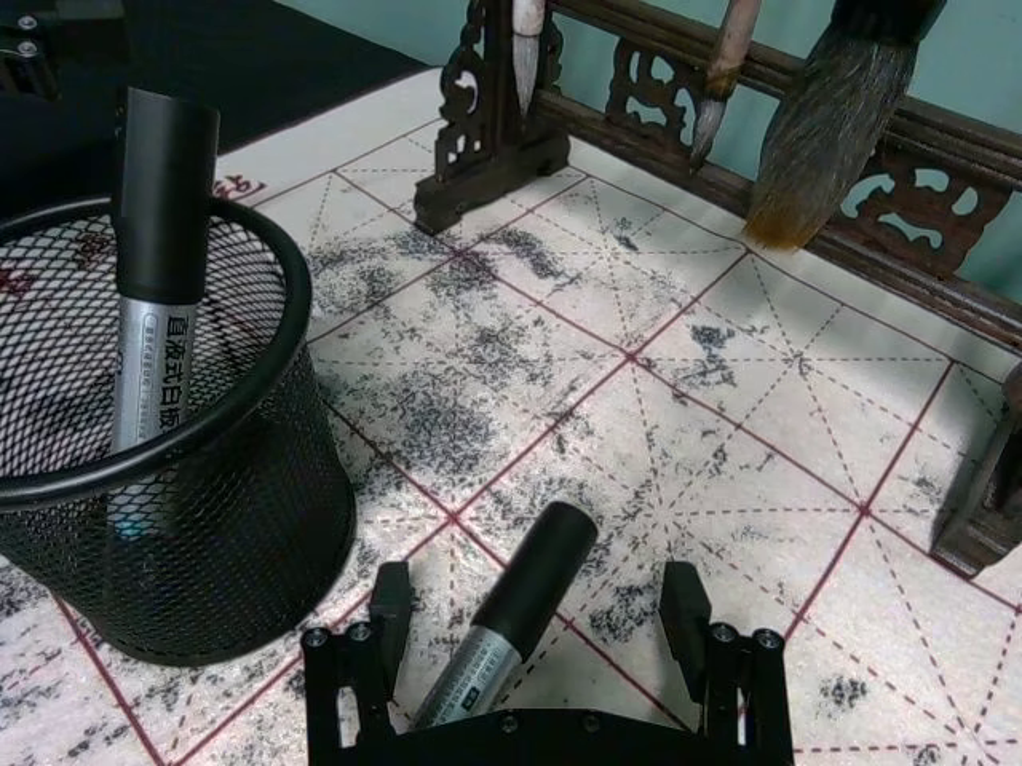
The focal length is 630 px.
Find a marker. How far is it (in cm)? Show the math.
Location: (513, 618)
Endpoints: (481, 608), (537, 642)
Apparent size = √((537 - 481)² + (642 - 608)²) = 66 px
Physical size ≈ 1.8 cm
Depth = focal length · physical size / apparent size = 630 · 1.8 / 66 = 17.2 cm
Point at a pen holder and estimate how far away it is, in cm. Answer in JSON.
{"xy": [246, 487], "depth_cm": 13.3}
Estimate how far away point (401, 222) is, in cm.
30.6
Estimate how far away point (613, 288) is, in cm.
28.1
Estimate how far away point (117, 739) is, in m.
0.159
